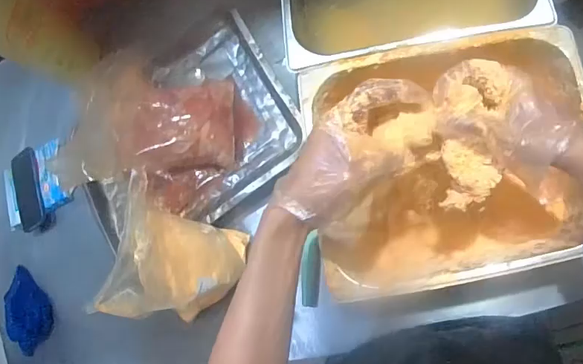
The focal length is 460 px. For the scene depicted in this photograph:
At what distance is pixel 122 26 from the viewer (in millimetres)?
727

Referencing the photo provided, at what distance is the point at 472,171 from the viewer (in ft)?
1.26

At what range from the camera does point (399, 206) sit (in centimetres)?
55.1

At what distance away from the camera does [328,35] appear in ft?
2.10

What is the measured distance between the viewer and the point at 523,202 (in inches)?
20.79

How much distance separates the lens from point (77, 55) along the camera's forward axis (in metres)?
0.74

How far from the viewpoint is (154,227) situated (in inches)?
23.04

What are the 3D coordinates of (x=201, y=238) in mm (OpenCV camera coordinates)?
(-120, 73, 592)

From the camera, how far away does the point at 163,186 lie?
2.227ft

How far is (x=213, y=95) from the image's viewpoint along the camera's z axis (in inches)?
26.20
